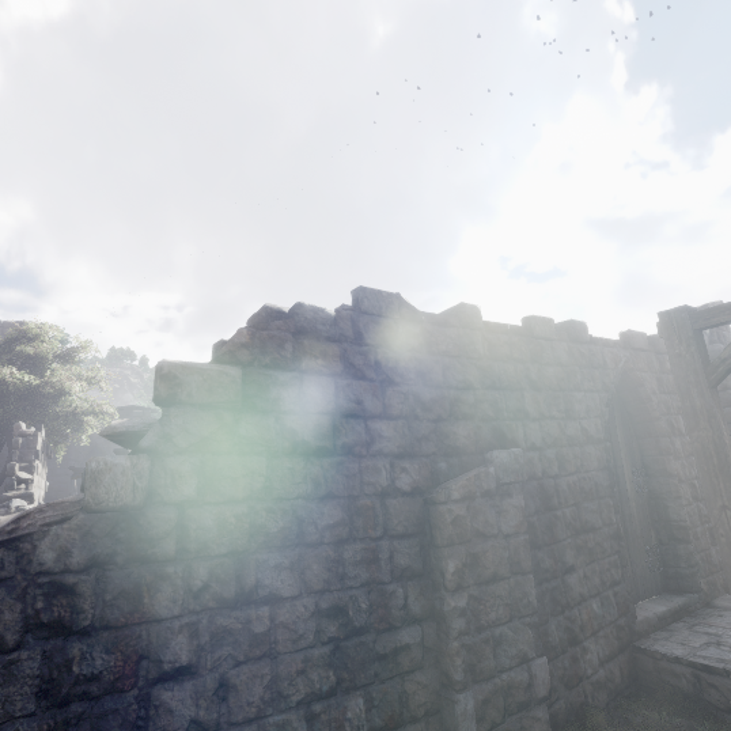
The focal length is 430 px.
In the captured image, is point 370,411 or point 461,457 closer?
point 370,411

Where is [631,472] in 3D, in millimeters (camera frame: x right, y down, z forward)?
(4809, 1941, 7926)

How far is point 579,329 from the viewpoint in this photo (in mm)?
7191

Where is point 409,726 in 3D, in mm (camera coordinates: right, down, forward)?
(419, 3431, 4150)

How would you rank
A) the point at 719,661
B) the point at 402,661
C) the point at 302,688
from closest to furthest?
1. the point at 302,688
2. the point at 402,661
3. the point at 719,661

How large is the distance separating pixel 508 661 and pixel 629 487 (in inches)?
180

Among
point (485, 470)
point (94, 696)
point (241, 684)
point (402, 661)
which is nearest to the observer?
point (94, 696)

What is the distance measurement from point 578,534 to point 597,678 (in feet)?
5.78

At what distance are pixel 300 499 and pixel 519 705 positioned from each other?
3.27 metres

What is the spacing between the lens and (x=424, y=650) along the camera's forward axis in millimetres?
4430

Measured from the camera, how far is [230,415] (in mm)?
3952

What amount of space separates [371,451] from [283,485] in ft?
3.45

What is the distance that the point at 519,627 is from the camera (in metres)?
4.87

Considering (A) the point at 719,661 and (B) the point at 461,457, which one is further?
(A) the point at 719,661

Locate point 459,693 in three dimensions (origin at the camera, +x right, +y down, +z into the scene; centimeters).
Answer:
(92, 321, 427)

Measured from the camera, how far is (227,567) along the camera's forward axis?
3629 mm

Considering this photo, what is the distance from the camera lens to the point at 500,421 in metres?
5.79

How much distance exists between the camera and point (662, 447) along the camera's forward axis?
320 inches

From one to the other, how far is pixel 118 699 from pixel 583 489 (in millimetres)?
6141

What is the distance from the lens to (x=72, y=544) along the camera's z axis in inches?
123

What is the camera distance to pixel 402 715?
4137 mm

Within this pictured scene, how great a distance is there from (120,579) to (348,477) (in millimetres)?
2097

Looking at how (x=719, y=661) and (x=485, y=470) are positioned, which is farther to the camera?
(x=719, y=661)
